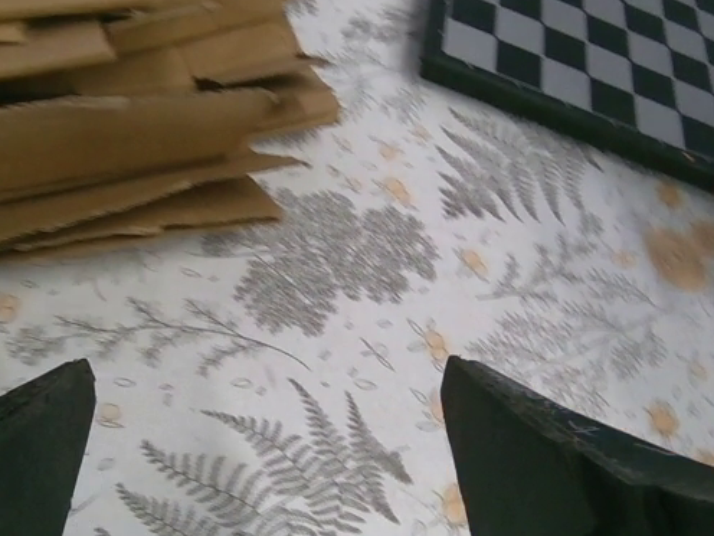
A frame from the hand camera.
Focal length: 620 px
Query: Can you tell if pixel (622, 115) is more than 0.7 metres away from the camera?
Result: no
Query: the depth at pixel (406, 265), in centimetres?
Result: ~33.9 centimetres
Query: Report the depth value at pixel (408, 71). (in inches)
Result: ~16.5 inches
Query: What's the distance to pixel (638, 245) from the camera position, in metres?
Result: ~0.418 metres
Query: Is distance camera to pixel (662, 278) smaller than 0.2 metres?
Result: no
